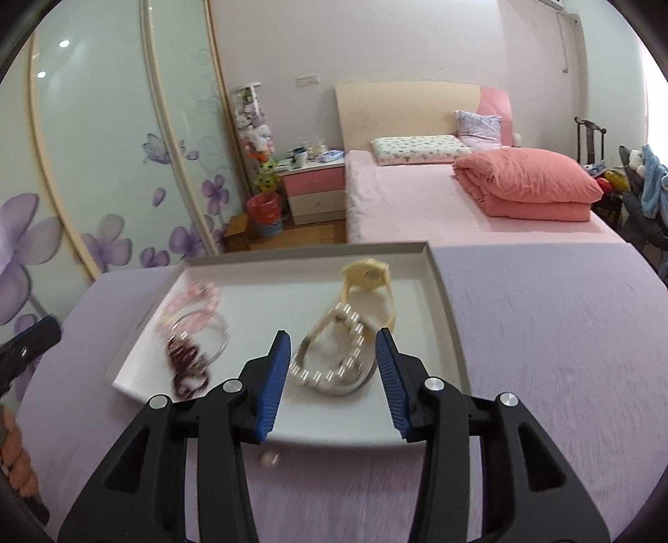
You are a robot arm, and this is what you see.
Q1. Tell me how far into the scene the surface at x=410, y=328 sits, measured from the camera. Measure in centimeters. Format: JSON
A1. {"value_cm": 22.4}

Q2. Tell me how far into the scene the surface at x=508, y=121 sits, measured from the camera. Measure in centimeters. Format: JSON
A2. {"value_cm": 151.9}

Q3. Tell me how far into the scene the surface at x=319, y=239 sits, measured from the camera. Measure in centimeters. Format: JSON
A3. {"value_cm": 177.2}

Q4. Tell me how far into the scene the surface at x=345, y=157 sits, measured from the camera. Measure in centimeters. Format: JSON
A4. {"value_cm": 176.9}

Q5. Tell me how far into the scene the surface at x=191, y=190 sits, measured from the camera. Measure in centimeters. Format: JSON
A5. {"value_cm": 129.4}

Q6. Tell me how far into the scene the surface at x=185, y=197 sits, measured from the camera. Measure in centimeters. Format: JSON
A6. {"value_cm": 128.9}

